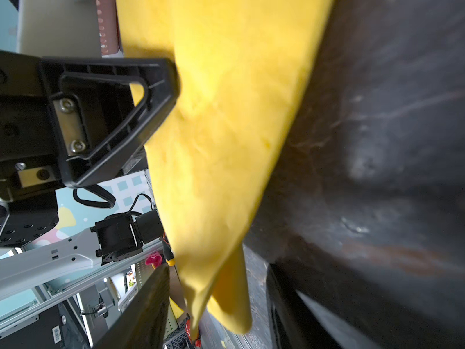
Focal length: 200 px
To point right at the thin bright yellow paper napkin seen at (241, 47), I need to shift 7 mm right and 91 mm up.
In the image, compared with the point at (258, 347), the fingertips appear higher.
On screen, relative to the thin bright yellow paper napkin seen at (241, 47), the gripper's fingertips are lower.
